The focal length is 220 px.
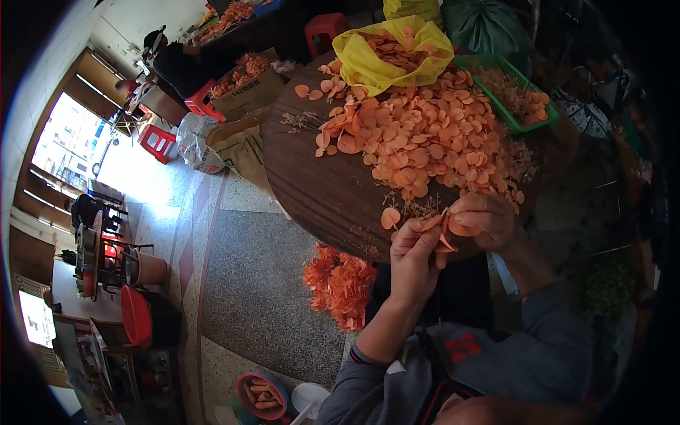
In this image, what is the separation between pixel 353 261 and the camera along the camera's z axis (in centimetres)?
88.4

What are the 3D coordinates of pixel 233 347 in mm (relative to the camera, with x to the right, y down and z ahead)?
(-686, 909, 1154)

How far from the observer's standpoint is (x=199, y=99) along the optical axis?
1397 millimetres

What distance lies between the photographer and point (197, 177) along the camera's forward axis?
1704mm

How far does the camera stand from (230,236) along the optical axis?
1392mm

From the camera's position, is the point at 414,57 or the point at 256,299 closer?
the point at 414,57

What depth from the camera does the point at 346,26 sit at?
125.8 cm

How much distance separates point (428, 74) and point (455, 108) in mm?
108

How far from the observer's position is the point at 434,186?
16.78 inches

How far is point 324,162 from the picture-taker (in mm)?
533

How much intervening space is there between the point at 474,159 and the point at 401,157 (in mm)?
165

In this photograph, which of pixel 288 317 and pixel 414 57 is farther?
pixel 288 317

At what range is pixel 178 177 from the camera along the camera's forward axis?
5.917ft

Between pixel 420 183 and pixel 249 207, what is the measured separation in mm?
1257

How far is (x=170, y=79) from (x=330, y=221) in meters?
2.052

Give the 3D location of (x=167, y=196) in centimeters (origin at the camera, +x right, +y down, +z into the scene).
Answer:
(-177.4, -18.6, 181.1)

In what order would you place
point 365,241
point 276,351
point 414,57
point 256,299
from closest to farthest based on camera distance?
point 365,241 < point 414,57 < point 276,351 < point 256,299

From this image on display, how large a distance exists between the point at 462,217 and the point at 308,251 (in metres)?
1.060

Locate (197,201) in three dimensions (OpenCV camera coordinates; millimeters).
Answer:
(-1183, -106, 1613)

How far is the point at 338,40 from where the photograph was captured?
573mm

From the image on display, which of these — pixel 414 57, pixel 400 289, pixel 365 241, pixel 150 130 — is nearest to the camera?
pixel 400 289

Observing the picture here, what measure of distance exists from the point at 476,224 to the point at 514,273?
0.589 feet

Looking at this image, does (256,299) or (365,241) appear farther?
(256,299)
